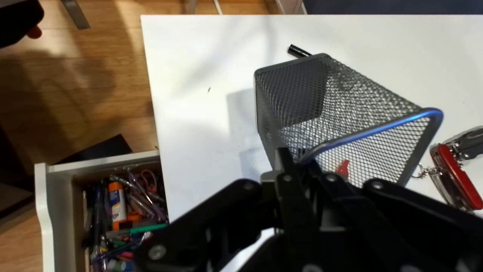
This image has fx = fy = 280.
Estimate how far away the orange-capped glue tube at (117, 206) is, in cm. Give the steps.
Actual size ≈ 8.3 cm
Opposite edges: (114, 182), (119, 222)
Apparent size = √((119 - 114)² + (222 - 182)²) = 40 px
Depth = focal length × actual size / apparent size = 280 × 8.3 / 40 = 58.1 cm
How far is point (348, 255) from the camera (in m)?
0.085
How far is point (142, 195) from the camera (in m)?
0.586
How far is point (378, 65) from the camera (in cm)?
39.7
